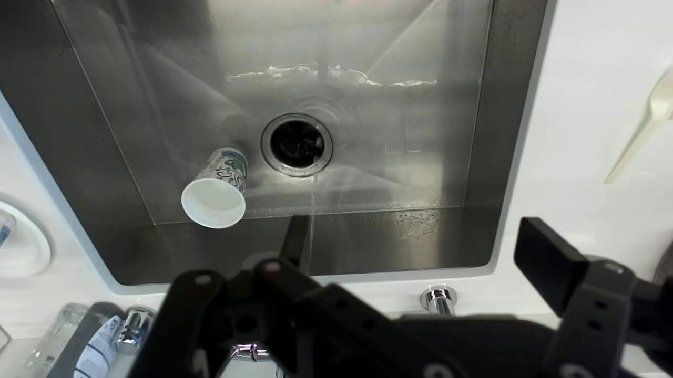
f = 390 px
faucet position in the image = (252, 352)
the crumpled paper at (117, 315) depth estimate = Not in view.
